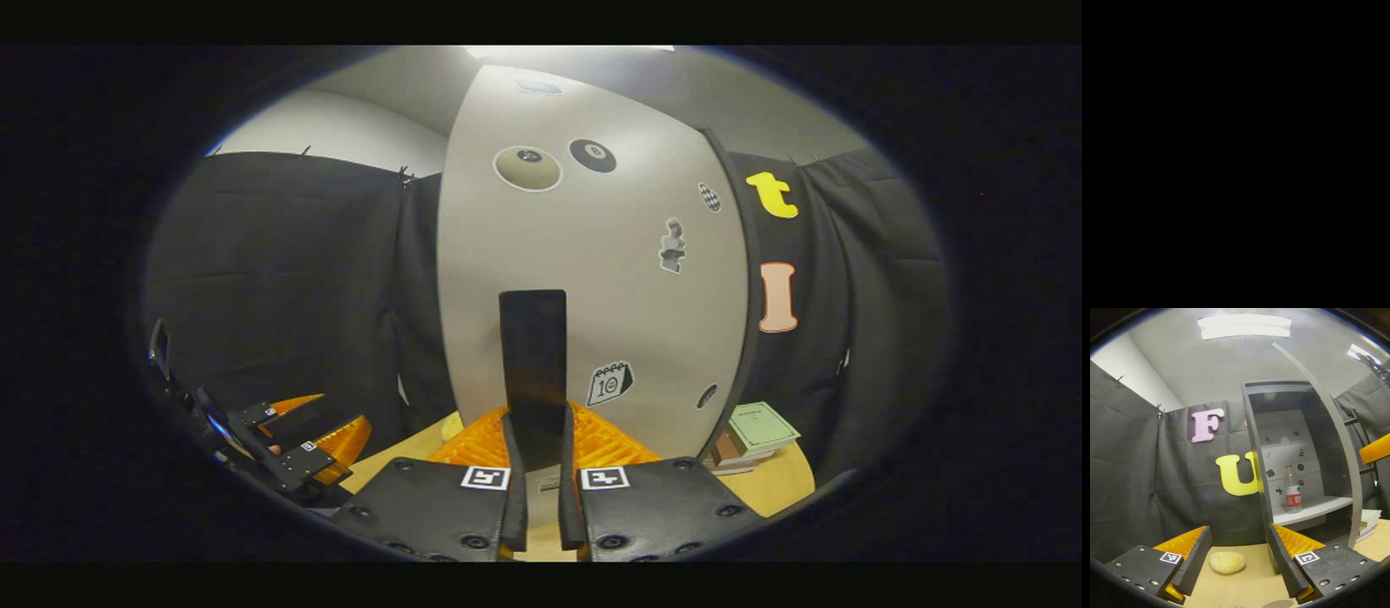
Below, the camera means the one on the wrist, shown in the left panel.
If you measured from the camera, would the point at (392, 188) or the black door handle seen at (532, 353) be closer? The black door handle seen at (532, 353).
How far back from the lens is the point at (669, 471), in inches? 2.7 in.
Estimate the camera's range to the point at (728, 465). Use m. 0.444 m.
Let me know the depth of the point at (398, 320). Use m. 0.831 m.
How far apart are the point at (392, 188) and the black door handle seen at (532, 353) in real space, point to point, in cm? 82.3 cm.
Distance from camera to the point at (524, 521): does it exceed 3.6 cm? Yes.
